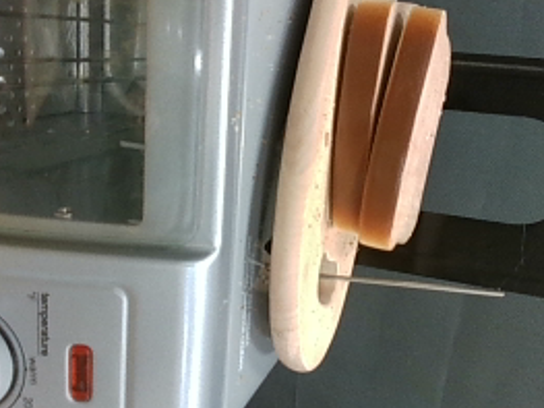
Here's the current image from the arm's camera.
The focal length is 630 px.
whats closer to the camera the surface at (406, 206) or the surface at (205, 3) the surface at (205, 3)
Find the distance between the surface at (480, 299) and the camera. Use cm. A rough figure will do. about 48 cm
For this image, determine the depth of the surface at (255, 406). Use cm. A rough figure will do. about 59 cm
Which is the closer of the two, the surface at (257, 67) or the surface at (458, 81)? the surface at (257, 67)
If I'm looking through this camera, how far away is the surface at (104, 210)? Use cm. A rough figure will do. about 20 cm
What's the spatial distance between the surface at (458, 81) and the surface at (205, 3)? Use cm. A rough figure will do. about 17 cm
